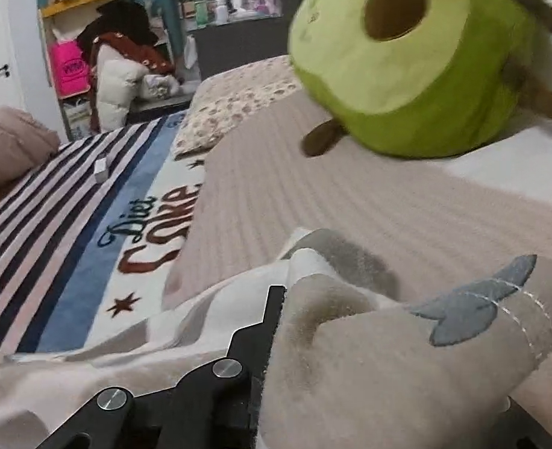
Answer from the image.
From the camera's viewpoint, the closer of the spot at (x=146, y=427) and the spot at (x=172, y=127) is the spot at (x=146, y=427).
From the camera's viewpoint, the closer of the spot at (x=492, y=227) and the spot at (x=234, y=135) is the spot at (x=492, y=227).
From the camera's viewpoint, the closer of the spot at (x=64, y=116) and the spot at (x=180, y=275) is the spot at (x=180, y=275).
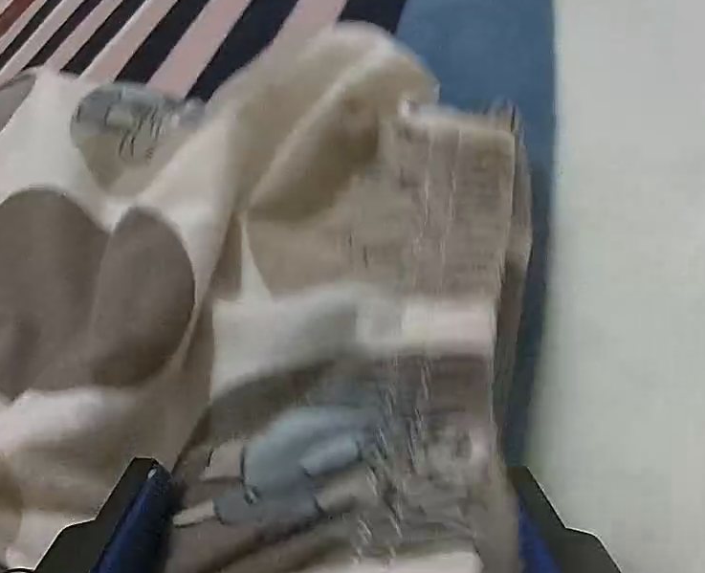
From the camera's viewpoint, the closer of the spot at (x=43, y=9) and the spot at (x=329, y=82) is the spot at (x=329, y=82).
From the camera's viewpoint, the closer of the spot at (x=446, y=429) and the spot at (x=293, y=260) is the spot at (x=446, y=429).
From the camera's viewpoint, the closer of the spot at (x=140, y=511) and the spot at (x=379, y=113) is the spot at (x=140, y=511).
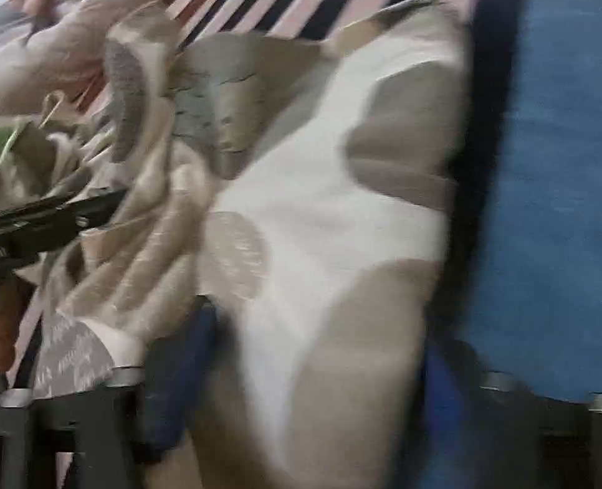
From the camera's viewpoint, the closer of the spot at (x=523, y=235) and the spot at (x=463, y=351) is the spot at (x=463, y=351).
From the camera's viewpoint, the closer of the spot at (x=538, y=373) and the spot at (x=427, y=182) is the spot at (x=538, y=373).
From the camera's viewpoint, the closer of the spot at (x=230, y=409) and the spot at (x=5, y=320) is the spot at (x=230, y=409).
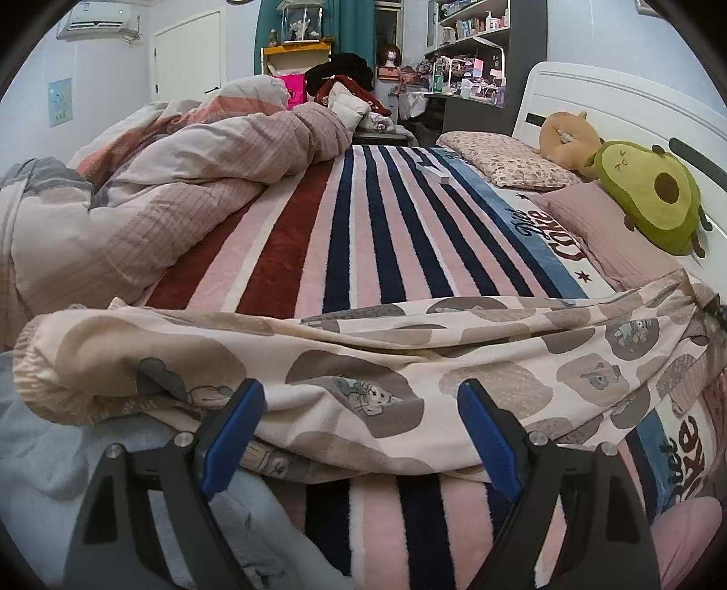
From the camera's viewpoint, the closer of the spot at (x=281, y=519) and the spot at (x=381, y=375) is the spot at (x=281, y=519).
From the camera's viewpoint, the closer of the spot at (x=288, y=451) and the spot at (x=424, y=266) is the spot at (x=288, y=451).
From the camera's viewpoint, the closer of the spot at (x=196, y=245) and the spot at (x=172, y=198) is the spot at (x=172, y=198).
